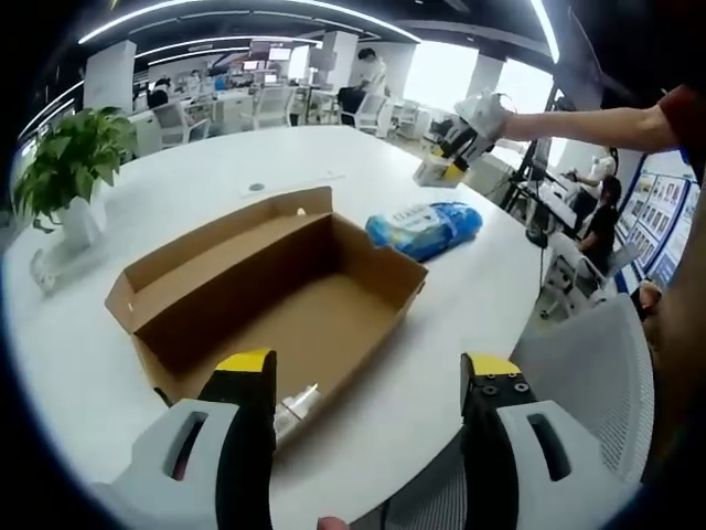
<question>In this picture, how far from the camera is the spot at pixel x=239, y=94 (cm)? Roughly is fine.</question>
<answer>226 cm</answer>
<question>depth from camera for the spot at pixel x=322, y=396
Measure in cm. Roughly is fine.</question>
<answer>21 cm</answer>
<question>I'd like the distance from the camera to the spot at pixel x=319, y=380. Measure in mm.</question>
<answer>227 mm</answer>
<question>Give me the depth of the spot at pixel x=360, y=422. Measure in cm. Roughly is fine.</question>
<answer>20 cm</answer>
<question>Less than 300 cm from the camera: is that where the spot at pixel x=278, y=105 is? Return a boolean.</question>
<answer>true</answer>
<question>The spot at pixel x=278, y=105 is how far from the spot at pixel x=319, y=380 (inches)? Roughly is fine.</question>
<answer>108 in</answer>
